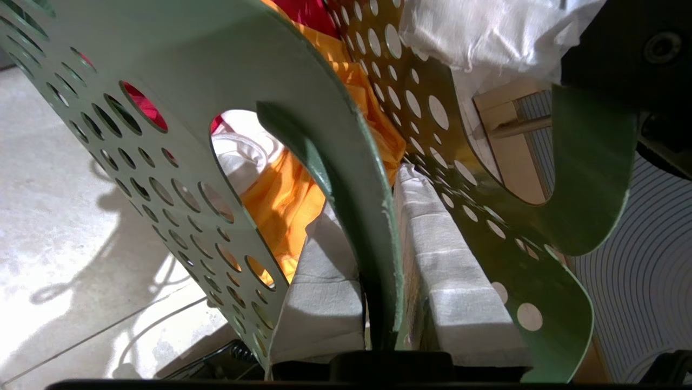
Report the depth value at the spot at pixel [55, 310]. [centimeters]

52.1 centimeters

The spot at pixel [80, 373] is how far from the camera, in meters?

0.527 meters

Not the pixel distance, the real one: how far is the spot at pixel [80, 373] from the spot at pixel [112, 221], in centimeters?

23.3 centimeters

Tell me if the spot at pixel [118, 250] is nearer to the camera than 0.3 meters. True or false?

False

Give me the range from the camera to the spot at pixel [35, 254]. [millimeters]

519 millimeters

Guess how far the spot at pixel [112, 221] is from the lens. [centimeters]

57.0 centimeters

